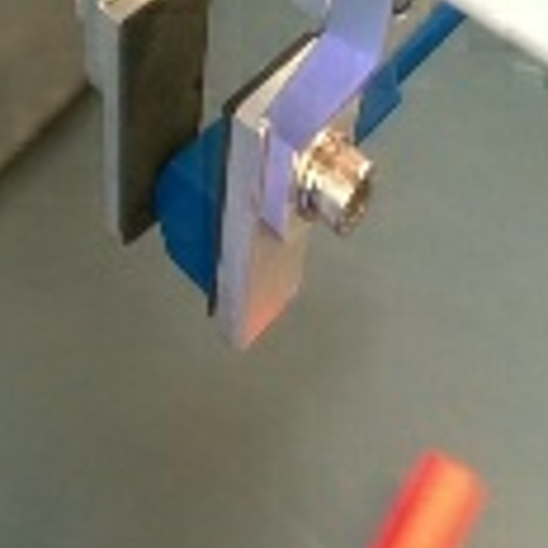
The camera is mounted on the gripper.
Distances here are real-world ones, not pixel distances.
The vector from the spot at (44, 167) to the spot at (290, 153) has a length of 20.2 centimetres.
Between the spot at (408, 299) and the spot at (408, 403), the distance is 3.4 centimetres.
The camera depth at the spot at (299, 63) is 11.9 centimetres.
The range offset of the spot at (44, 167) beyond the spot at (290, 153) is 17.7 centimetres.
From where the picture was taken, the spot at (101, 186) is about 29.4 centimetres away.
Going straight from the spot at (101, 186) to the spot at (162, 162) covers 14.6 centimetres.
